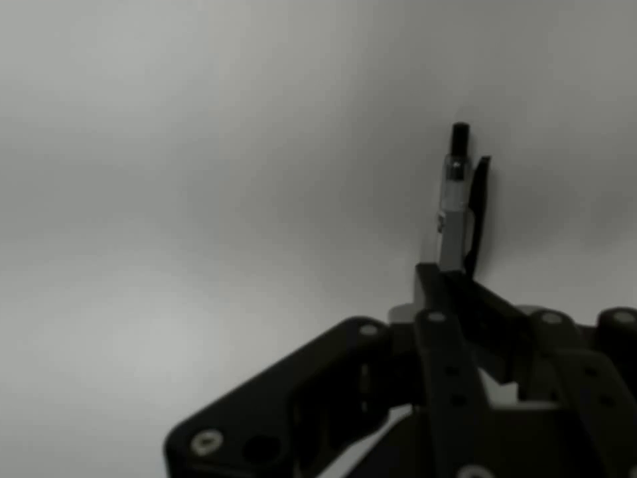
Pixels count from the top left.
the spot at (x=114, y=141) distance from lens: 15.4 centimetres.
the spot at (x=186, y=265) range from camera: 16.8 centimetres.
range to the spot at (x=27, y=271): 16.9 centimetres.
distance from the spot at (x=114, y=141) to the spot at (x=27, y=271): 5.5 centimetres.
